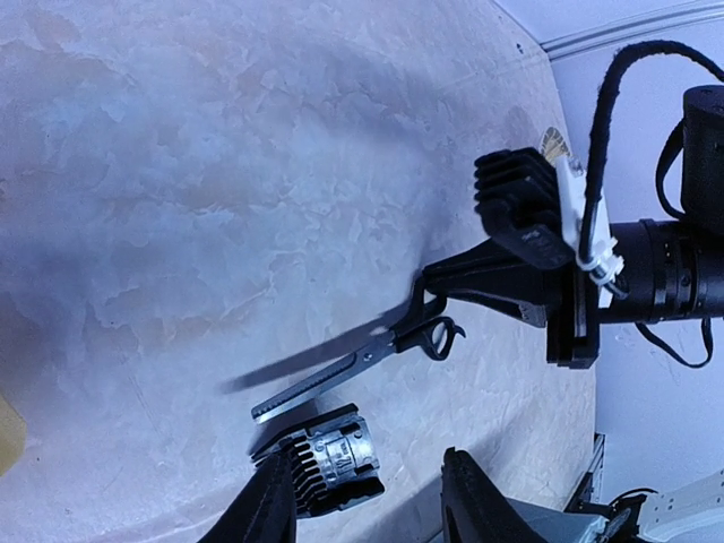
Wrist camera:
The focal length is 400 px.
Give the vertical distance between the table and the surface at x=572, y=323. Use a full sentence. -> The surface at x=572, y=323 is 9.7 centimeters above the table.
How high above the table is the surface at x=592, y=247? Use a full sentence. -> The surface at x=592, y=247 is 12.0 centimeters above the table.
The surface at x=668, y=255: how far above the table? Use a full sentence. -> Measured up from the table, the surface at x=668, y=255 is at 14.6 centimeters.
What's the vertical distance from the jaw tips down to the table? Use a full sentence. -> The fingertips are 8.2 centimeters off the table.
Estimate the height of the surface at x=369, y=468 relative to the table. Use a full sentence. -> Measured up from the table, the surface at x=369, y=468 is at 2.0 centimeters.
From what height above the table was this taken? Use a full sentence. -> The lens's height over the table is 15.2 centimeters.
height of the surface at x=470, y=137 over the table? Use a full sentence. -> Measured up from the table, the surface at x=470, y=137 is at 0.0 centimeters.
